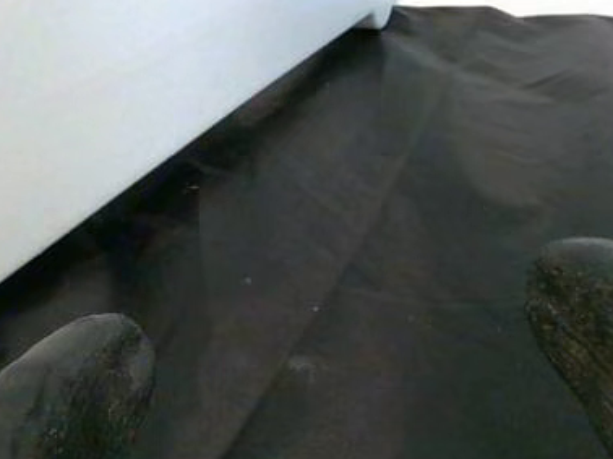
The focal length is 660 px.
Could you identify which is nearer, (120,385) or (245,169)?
(120,385)

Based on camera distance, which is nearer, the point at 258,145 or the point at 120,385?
the point at 120,385

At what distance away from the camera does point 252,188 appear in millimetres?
353

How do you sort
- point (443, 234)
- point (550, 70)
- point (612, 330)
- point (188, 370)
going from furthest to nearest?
point (550, 70), point (443, 234), point (188, 370), point (612, 330)

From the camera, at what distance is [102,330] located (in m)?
0.09

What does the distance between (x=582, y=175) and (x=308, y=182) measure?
15.1 centimetres

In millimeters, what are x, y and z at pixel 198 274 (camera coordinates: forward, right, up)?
(279, -47, -19)

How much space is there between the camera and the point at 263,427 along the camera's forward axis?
21.1 centimetres

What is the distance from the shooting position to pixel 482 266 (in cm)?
30.9

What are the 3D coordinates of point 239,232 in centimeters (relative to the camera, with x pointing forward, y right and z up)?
(31.3, -3.3, -0.1)

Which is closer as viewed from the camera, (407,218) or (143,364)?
(143,364)

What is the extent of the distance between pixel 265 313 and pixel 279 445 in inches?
2.63

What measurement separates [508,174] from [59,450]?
0.34 metres

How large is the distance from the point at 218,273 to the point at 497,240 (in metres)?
0.14

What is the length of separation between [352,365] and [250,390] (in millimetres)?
41

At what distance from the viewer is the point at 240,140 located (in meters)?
0.40

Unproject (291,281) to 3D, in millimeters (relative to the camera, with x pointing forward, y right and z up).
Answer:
(285, -7, -22)

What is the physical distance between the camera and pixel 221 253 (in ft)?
0.97

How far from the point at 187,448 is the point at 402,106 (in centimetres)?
30.7

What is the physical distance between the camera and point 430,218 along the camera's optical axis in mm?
344

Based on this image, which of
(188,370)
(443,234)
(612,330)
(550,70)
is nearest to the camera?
(612,330)

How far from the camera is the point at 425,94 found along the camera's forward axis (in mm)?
459

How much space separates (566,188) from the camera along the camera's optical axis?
0.36 meters
